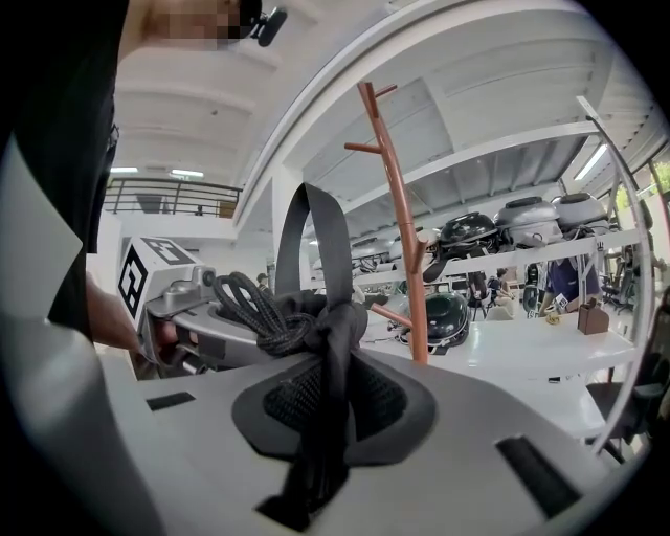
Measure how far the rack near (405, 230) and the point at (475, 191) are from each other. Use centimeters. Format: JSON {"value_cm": 99.4}
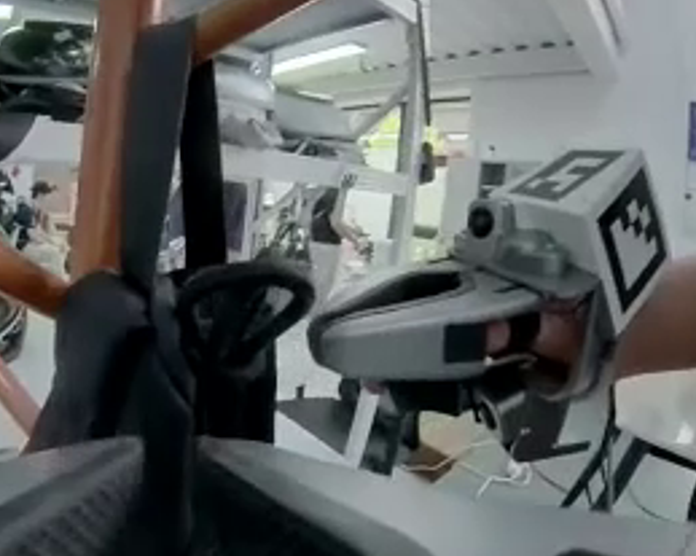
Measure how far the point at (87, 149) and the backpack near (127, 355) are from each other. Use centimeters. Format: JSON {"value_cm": 9.7}
